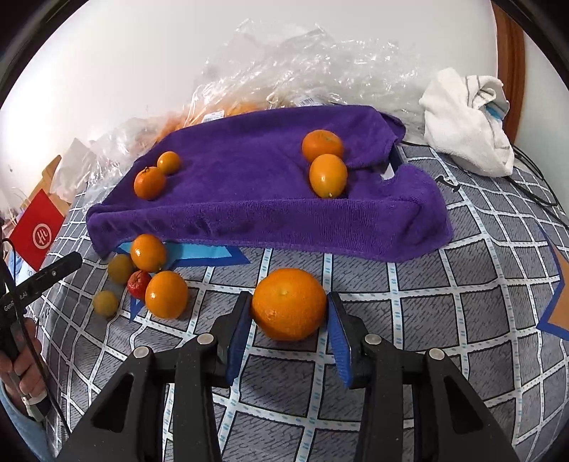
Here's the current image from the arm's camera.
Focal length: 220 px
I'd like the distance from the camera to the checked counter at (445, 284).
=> 113 mm
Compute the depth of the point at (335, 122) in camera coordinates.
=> 248 mm
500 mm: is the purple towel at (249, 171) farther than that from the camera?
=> no
